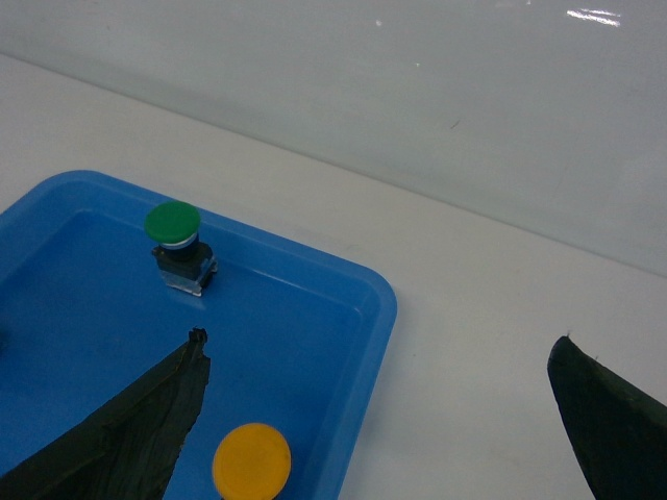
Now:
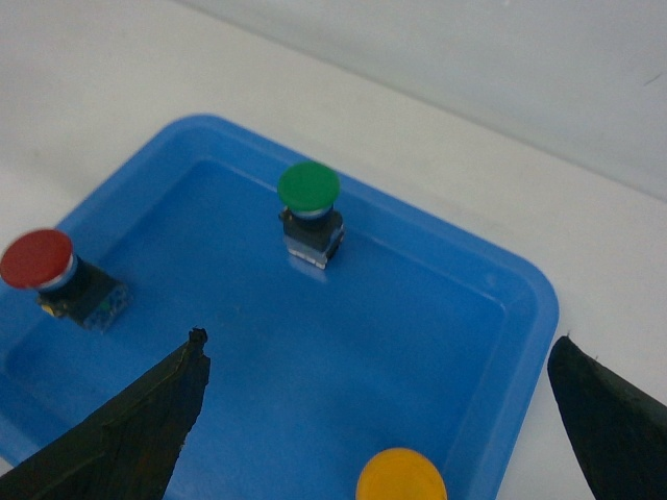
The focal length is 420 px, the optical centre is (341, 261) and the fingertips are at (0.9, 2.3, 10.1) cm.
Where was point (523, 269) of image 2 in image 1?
[369, 277]
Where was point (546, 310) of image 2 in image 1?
[387, 308]
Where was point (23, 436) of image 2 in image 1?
out of view
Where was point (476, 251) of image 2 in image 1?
[331, 267]
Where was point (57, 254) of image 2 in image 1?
out of view
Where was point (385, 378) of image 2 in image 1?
[257, 386]
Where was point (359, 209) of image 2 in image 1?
[231, 243]
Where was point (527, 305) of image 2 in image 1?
[373, 306]
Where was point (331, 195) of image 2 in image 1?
[193, 227]
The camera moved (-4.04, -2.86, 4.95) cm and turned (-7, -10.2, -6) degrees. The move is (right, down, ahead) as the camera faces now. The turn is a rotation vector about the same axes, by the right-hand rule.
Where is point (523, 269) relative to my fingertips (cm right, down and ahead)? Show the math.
Match in image 1: (369, 277)
Lens distortion: small
With the camera's turn undone = (369, 277) rotated by (7, 10.2, 6) degrees = (447, 232)
Disparity in x = 447 − 523 = -76 px
Pixels from centre = 447 − 341 = 106 px
Depth = (focal length × move right − pixels from centre × move ahead) ÷ disparity = (420 × (-4.04) − 106 × 4.95) ÷ (-76) = (-1696.8 − 524.7) ÷ (-76) = -2221.5 ÷ (-76) = 29.2 cm
Right of the camera = (x − centre x) × depth ÷ focal length = (523 − 341) × 29.2 ÷ 420 = 12.7 cm
Down from the camera = (y − centre y) × depth ÷ focal length = (269 − 261) × 29.2 ÷ 420 = 0.6 cm
Offset = (right, down, depth) − fingertips = (12.7, 0.6, 29.2) − (0.9, 2.3, 10.1) = (11.8, -1.7, 19.1) cm
Would the fingertips close on that exact spot? no
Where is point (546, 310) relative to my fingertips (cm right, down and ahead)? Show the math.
Match in image 1: (387, 308)
Lens distortion: small
With the camera's turn undone = (387, 308) rotated by (7, 10.2, 6) degrees = (462, 266)
Disparity in x = 462 − 546 = -84 px
Pixels from centre = 462 − 341 = 121 px
Depth = (focal length × move right − pixels from centre × move ahead) ÷ disparity = (420 × (-4.04) − 121 × 4.95) ÷ (-84) = (-1696.8 − 598.95) ÷ (-84) = -2295.75 ÷ (-84) = 27.3 cm
Right of the camera = (x − centre x) × depth ÷ focal length = (546 − 341) × 27.3 ÷ 420 = 13.3 cm
Down from the camera = (y − centre y) × depth ÷ focal length = (310 − 261) × 27.3 ÷ 420 = 3.2 cm
Offset = (right, down, depth) − fingertips = (13.3, 3.2, 27.3) − (0.9, 2.3, 10.1) = (12.4, 0.9, 17.2) cm
Would the fingertips close on that exact spot? no
